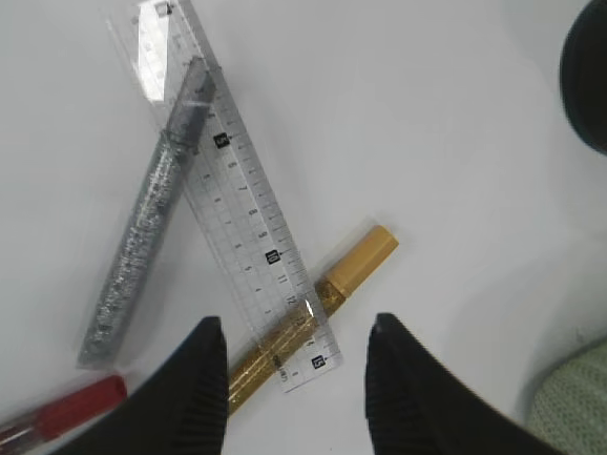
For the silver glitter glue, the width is 0.6 inches.
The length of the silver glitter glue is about 5.0 inches.
